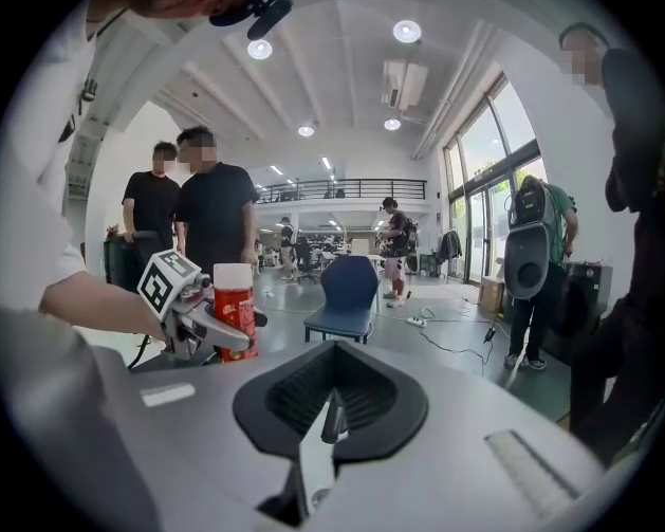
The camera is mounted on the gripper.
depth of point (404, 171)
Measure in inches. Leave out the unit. 204
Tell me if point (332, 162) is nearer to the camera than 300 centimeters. No.
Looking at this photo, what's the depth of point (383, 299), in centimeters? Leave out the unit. 261
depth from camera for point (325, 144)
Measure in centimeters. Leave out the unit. 539
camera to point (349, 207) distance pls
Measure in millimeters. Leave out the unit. 5560
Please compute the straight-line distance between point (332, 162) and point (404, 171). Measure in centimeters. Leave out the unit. 279
